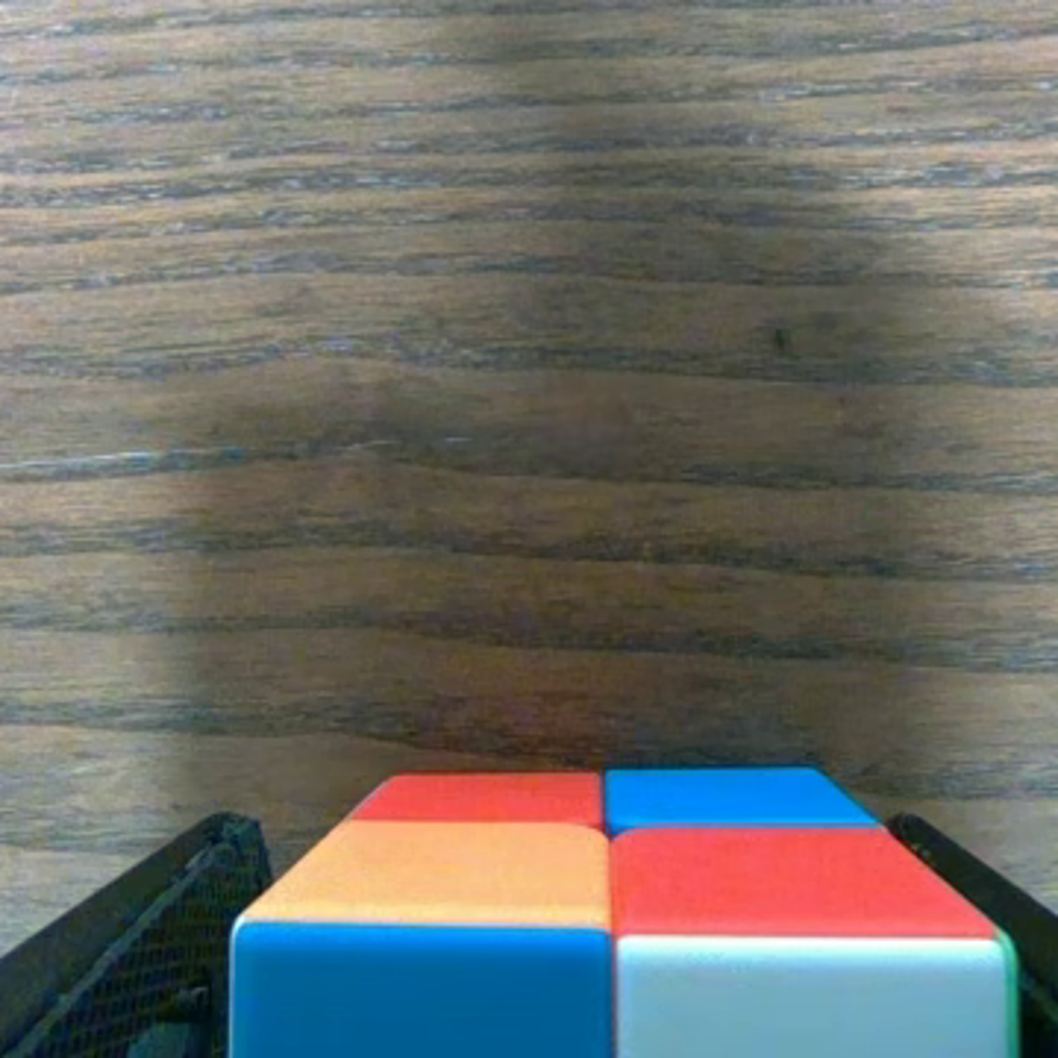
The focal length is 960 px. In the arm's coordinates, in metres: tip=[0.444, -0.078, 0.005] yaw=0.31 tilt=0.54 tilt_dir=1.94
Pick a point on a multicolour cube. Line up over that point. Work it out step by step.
Multicolour cube: pixel (615, 894)
Where the gripper would land: (537, 869)
Error right in the picture ≈ 0.007 m
Error up in the picture ≈ 0.006 m (measured parallel to the ground, though from here the point appears below the landing spot)
Picture right, in the arm's axes = (cos(yaw), sin(yaw)) = (cos(0.31), sin(0.31)) = (0.952, 0.305)
Picture up, in the arm's axes = (-sin(yaw), cos(yaw)) = (-0.305, 0.952)
Move = error right × picture right + error up × picture up = 0.007 × (0.952, 0.305) + 0.006 × (-0.305, 0.952) = (0.005, 0.008) m
Goal = tip + move = (0.444, -0.078) + (0.005, 0.008) = (0.449, -0.070) m
Distance to move = √(0.005² + 0.008²) = 0.009 m
Lined up before the move (within 0.02 m)? 0.009 < 0.02, so yes
